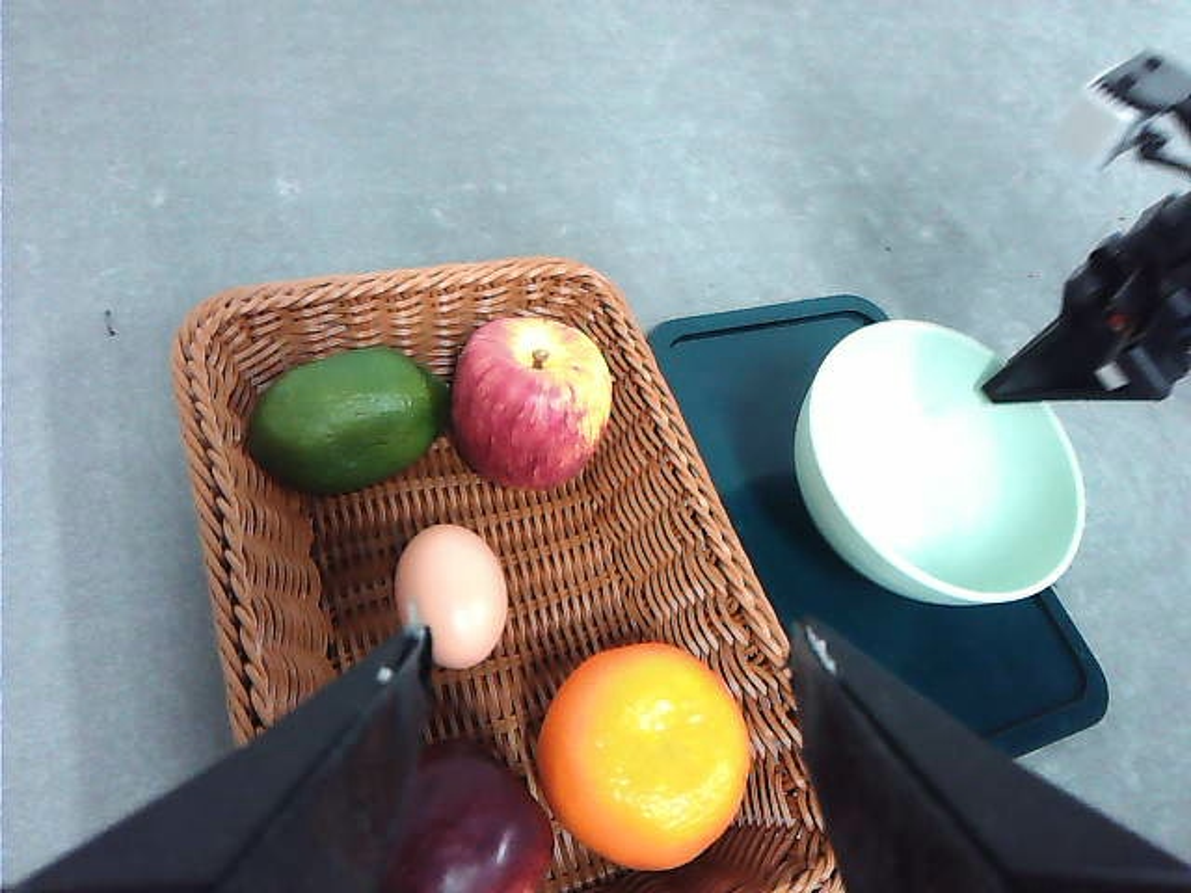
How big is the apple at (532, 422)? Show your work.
Actual size ≈ 7.5 cm
Edge pixels: (532, 319), (532, 488)
Size in pixels = 488 - 319 = 169 px
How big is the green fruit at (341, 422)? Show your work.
Actual size ≈ 8.3 cm
Edge pixels: (252, 453), (446, 388)
Size in pixels = √((446 - 252)² + (453 - 388)²) = 205 px
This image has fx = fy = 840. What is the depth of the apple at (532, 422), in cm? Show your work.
Depth = focal length × actual size / size in pixels = 840 × 7.5 / 169 = 37.3 cm
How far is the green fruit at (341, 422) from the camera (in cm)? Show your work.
Depth = focal length × actual size / size in pixels = 840 × 8.3 / 205 = 34.0 cm
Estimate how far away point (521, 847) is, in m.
0.274
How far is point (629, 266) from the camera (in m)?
0.513
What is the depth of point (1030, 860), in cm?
7.1
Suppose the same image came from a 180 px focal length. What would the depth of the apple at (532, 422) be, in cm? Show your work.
Depth = focal length × actual size / size in pixels = 180 × 7.5 / 169 = 8.0 cm
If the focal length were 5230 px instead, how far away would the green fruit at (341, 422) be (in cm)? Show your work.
Depth = focal length × actual size / size in pixels = 5230 × 8.3 / 205 = 211.8 cm
